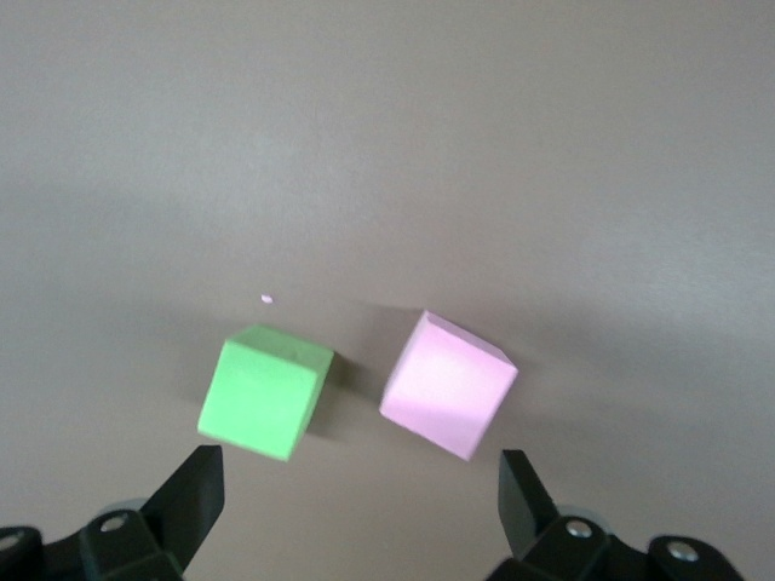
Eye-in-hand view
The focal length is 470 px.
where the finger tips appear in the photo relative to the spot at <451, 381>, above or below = Below.
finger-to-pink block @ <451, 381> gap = 114 millimetres.
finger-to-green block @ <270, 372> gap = 127 millimetres.
